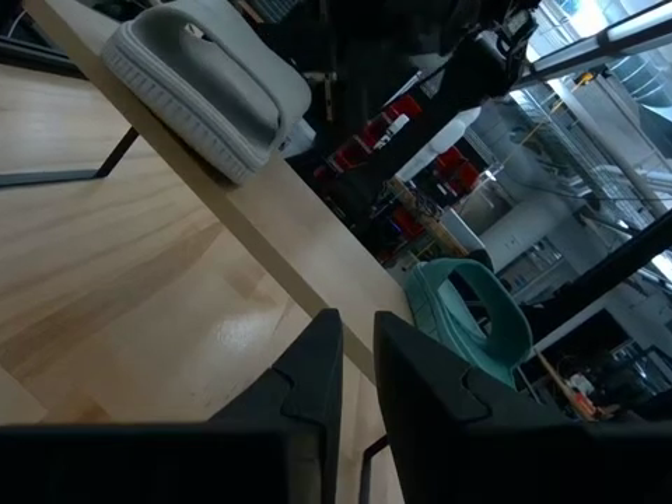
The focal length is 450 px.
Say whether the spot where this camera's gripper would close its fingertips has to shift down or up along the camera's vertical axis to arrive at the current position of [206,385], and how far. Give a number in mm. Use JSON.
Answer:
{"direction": "down", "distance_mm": 88}

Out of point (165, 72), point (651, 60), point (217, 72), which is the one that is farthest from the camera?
point (651, 60)

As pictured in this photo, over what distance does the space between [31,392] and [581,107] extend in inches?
156.17

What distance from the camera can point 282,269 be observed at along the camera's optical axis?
259 millimetres

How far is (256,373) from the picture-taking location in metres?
0.433

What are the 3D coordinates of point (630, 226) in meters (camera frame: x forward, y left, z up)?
(3.509, -2.231, 0.195)

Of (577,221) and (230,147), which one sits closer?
(230,147)

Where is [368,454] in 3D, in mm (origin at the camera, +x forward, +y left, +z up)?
(499, -36, -223)

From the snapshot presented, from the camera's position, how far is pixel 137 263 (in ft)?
1.310

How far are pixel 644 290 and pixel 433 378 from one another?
4364 millimetres

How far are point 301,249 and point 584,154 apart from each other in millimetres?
3836

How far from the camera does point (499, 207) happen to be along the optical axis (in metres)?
3.622

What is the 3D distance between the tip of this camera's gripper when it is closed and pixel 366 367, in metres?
0.165

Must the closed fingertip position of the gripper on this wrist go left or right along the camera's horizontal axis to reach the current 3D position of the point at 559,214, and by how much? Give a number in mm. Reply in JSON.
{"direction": "right", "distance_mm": 1721}

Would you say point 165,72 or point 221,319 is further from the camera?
point 221,319

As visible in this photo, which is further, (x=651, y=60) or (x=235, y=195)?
(x=651, y=60)

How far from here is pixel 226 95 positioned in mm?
244

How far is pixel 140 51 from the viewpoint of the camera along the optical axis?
206 millimetres

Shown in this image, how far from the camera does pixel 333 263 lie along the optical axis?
0.332 m

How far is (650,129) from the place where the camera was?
10.959 feet

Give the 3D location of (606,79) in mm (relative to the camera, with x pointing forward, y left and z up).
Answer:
(3367, -1969, 1258)

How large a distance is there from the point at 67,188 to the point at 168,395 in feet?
0.697

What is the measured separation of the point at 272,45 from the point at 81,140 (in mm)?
267

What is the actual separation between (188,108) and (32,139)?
0.282 metres

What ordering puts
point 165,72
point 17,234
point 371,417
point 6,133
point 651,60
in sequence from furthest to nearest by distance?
point 651,60, point 371,417, point 6,133, point 17,234, point 165,72

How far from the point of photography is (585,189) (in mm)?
3580

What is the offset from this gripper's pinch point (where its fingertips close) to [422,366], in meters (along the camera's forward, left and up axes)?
(-0.033, -0.009, 0.001)
